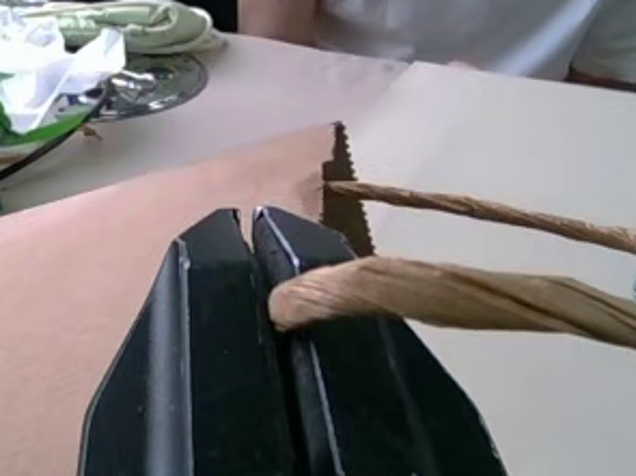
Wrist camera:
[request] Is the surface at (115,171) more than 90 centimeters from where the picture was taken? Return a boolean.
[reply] false
